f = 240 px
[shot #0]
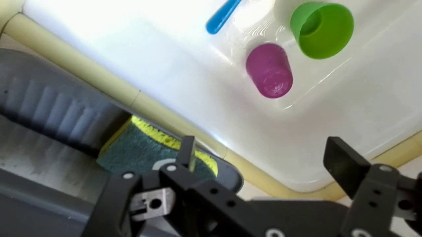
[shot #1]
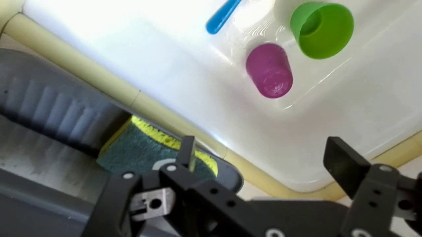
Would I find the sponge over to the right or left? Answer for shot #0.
left
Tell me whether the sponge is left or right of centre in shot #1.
left
